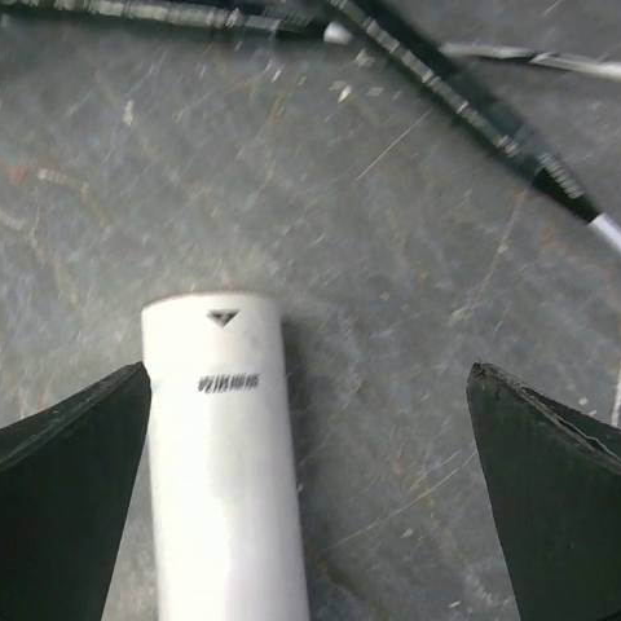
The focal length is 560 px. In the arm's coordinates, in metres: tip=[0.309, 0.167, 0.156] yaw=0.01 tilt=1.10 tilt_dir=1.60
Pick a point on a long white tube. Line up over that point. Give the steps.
Long white tube: at (227, 529)
Spot straight below the gripper: (322, 403)
Gap right in the picture: about -0.038 m
Gap up in the picture: about -0.055 m
Picture right, in the arm's axes = (cos(yaw), sin(yaw)) = (cos(0.01), sin(0.01)) = (1.000, 0.010)
Picture up, in the arm's axes = (-sin(yaw), cos(yaw)) = (-0.010, 1.000)
Move = gap right * picture right + gap up * picture up = -0.038 * (1.000, 0.010) + (-0.055) * (-0.010, 1.000) = (-0.037, -0.055) m
New position = tip + move = (0.309, 0.167) + (-0.037, -0.055) = (0.272, 0.112) m
Distance to move = sqrt((-0.037)^2 + (-0.055)^2) = 0.066 m
Lined up to begin with (within 0.02 m)? 0.066 >= 0.02, so no
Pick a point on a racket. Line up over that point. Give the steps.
Racket: at (471, 96)
Spot straight below the gripper: (322, 403)
Gap right in the picture: about 0.073 m
Gap up in the picture: about 0.145 m
Picture right, in the arm's axes = (cos(yaw), sin(yaw)) = (cos(0.01), sin(0.01)) = (1.000, 0.010)
Picture up, in the arm's axes = (-sin(yaw), cos(yaw)) = (-0.010, 1.000)
Move = gap right * picture right + gap up * picture up = 0.073 * (1.000, 0.010) + 0.145 * (-0.010, 1.000) = (0.072, 0.146) m
New position = tip + move = (0.309, 0.167) + (0.072, 0.146) = (0.381, 0.313) m
Distance to move = sqrt(0.072^2 + 0.146^2) = 0.163 m
Lined up to begin with (within 0.02 m)? 0.163 >= 0.02, so no
